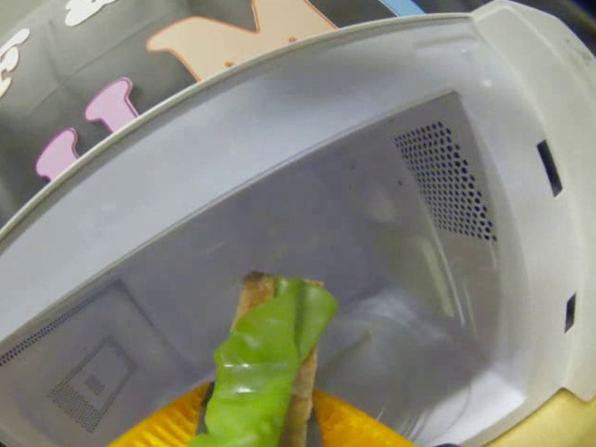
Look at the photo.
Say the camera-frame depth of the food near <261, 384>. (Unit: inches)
3.5

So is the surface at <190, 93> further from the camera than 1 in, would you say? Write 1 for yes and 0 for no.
1

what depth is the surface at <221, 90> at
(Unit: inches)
2.5

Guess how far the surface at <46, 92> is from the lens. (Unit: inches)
17.6

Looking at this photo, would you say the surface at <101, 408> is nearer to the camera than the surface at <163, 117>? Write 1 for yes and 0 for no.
0

